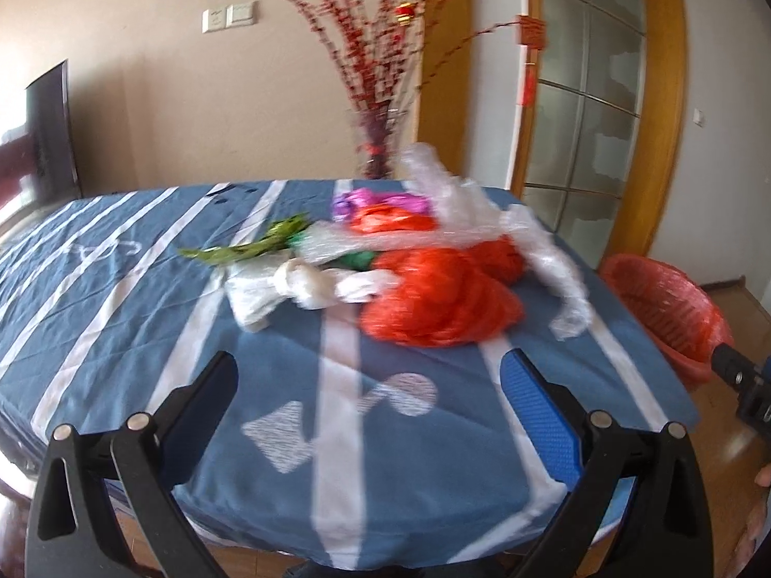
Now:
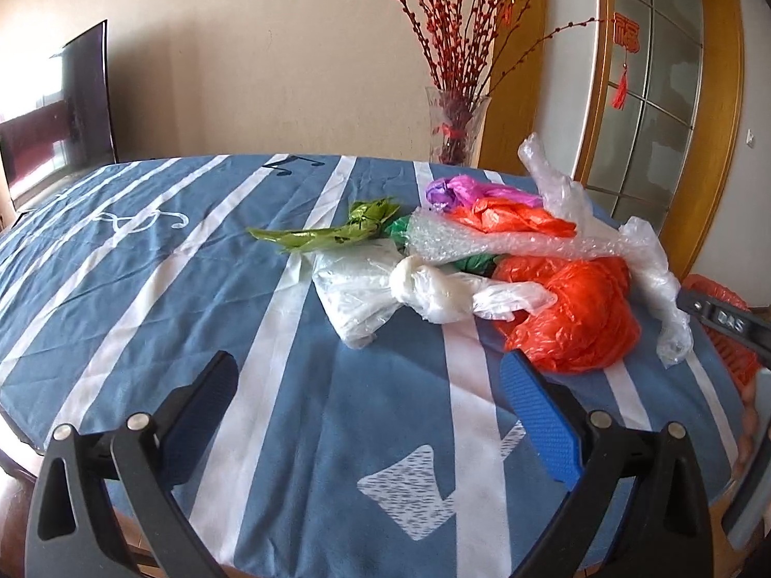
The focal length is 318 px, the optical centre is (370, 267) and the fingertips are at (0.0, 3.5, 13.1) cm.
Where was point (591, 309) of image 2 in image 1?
[434, 287]
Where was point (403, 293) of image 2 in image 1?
[286, 288]
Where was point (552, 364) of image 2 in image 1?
[402, 336]
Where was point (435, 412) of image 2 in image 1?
[306, 377]
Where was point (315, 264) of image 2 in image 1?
[230, 274]
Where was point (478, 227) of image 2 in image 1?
[362, 230]
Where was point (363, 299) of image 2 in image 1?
[257, 295]
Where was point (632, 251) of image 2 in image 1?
[514, 235]
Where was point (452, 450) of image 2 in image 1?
[316, 405]
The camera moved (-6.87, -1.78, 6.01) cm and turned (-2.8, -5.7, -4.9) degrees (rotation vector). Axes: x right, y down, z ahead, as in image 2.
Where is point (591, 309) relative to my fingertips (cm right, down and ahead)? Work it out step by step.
Same point in image 1: (434, 287)
Lens distortion: too large to triangulate
Depth by eye ≈ 15.9 cm
Right of the camera ≈ 13.5 cm
Down from the camera ≈ 2.6 cm
Offset = (right, down, depth) - fingertips = (13.5, 2.6, 15.9) - (0.0, 3.5, 13.1) = (13.5, -0.9, 2.8) cm
Between the fingers? no
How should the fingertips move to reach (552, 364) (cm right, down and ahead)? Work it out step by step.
Same point in image 1: (402, 336)
Lens distortion: too large to triangulate
Depth by eye ≈ 16.1 cm
Right of the camera ≈ 10.9 cm
Down from the camera ≈ 5.8 cm
Offset = (right, down, depth) - fingertips = (10.9, 5.8, 16.1) - (0.0, 3.5, 13.1) = (10.9, 2.3, 3.0) cm
Between the fingers? no
